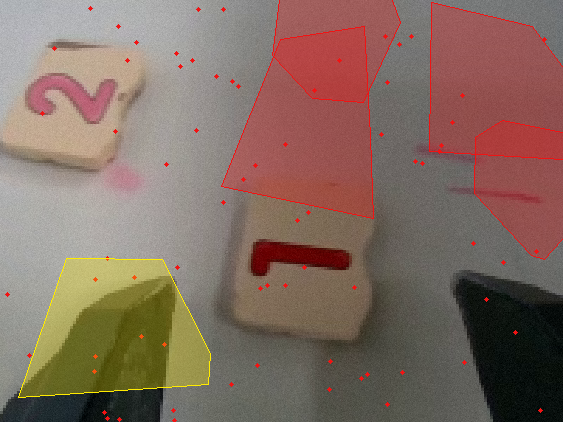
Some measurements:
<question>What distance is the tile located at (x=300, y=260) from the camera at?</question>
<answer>Roughly 10.8 cm.</answer>
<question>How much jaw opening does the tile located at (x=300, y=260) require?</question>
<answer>The tile located at (x=300, y=260): about 2.7 cm.</answer>
